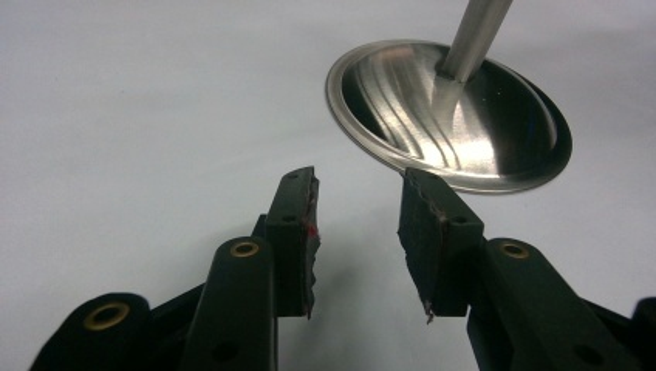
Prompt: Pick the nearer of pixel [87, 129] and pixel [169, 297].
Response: pixel [169, 297]

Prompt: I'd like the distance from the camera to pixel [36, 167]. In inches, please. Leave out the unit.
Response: 5.6

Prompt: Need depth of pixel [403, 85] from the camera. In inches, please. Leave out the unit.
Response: 7.8

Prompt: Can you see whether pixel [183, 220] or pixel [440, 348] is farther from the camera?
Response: pixel [183, 220]

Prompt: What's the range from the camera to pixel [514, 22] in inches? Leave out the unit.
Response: 12.1

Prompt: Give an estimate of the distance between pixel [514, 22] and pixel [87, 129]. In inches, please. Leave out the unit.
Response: 13.6

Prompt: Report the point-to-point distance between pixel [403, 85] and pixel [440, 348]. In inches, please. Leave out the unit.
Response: 5.7

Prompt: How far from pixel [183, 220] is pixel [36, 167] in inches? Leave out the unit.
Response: 2.8

